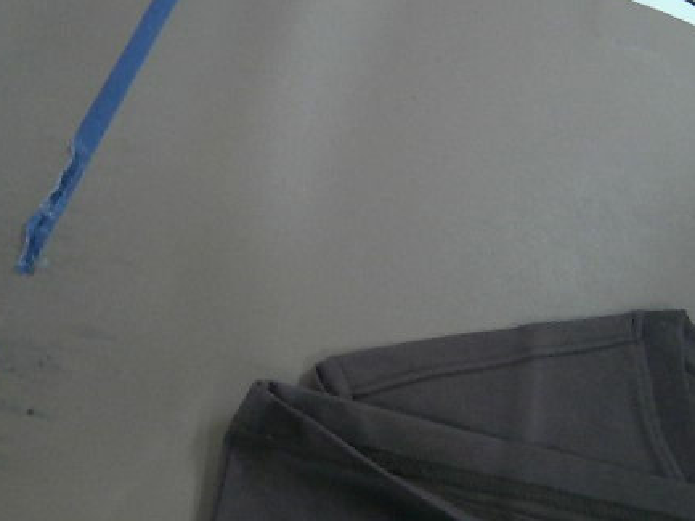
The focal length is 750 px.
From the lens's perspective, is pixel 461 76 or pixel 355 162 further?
pixel 461 76

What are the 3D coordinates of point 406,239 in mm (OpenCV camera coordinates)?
(25, -9, 314)

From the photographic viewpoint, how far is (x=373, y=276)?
0.303 meters

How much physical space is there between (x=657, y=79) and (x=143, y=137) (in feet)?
0.850

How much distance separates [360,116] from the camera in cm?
33.5

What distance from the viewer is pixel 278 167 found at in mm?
314

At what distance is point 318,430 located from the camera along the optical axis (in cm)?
27.0

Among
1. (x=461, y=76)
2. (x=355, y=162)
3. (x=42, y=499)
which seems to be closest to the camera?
(x=42, y=499)

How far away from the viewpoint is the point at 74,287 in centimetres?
27.3

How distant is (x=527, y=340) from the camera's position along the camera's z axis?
0.306 m

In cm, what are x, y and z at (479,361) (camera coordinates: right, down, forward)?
(5.2, 4.0, 29.8)

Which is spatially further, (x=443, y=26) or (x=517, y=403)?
(x=443, y=26)

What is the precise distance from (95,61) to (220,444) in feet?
0.559

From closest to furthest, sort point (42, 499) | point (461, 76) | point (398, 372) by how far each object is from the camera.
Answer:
1. point (42, 499)
2. point (398, 372)
3. point (461, 76)

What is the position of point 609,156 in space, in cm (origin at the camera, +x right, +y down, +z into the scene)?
(12.5, -5.0, 35.8)

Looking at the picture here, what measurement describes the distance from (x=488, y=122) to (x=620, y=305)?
0.102 meters

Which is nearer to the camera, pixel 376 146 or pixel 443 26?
pixel 376 146

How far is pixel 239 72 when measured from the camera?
0.331m

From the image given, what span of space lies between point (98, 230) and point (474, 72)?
19.1 cm

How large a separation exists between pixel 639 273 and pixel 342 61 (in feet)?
0.540

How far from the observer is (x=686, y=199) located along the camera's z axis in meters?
0.357

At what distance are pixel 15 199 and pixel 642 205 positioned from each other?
0.891 feet

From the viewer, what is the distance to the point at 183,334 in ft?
0.903
